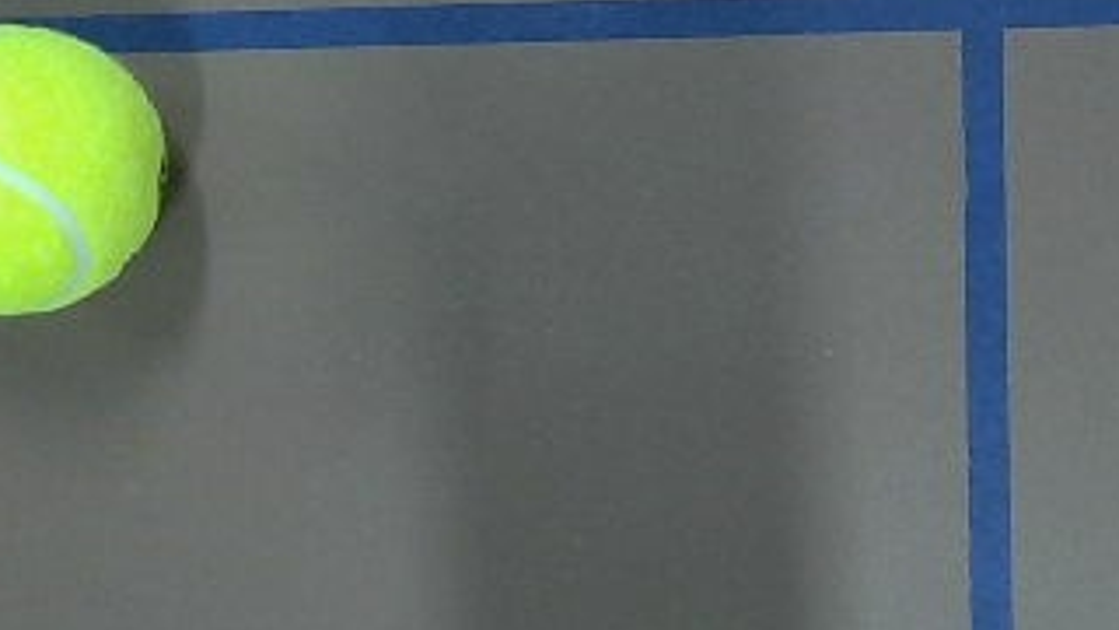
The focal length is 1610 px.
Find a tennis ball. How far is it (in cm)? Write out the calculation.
Location: (8, 148)
Edge pixels: (5, 26), (5, 313)
Span in the image = 313 - 26 = 287 px
True span ≈ 6.5 cm
Distance from the camera = focal length * true span / span in the image = 1610 * 6.5 / 287 = 36.5 cm
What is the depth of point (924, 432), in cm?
39.0
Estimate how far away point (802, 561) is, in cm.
39.2
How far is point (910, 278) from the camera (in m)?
0.392
